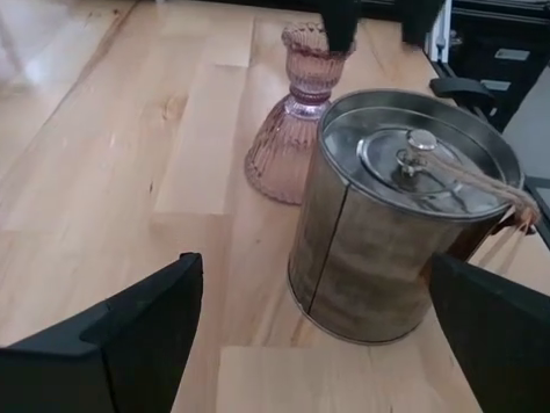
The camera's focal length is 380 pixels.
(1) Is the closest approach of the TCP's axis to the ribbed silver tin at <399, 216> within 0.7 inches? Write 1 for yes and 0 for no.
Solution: 0
